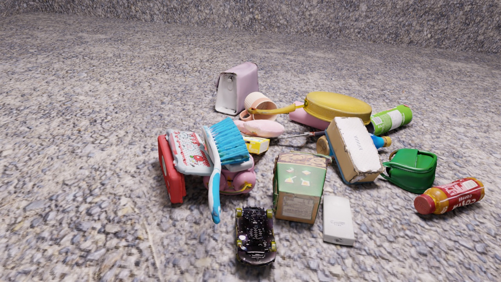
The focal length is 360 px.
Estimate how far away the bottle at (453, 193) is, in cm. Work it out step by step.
Opposite edges: (414, 207), (483, 186)
Physical span parallel to the image plane ≈ 15.7 cm
Apparent span = √((483 - 414)² + (207 - 186)²) = 72 px
Depth = focal length × physical span / apparent span = 360 × 15.7 / 72 = 78.5 cm
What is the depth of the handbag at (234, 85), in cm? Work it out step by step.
Opposite edges: (236, 65), (236, 115)
Physical span parallel to the image plane ≈ 17.0 cm
Apparent span = 115 - 65 = 50 px
Depth = focal length × physical span / apparent span = 360 × 17.0 / 50 = 122.4 cm
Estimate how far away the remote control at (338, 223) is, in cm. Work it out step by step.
Opposite edges: (338, 196), (338, 244)
Physical span parallel to the image plane ≈ 9.5 cm
Apparent span = 244 - 196 = 48 px
Depth = focal length × physical span / apparent span = 360 × 9.5 / 48 = 71.2 cm
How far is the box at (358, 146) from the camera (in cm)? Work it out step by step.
Opposite edges: (340, 117), (367, 182)
Physical span parallel to the image plane ≈ 17.3 cm
Apparent span = √((367 - 340)² + (182 - 117)²) = 70 px
Depth = focal length × physical span / apparent span = 360 × 17.3 / 70 = 89.0 cm
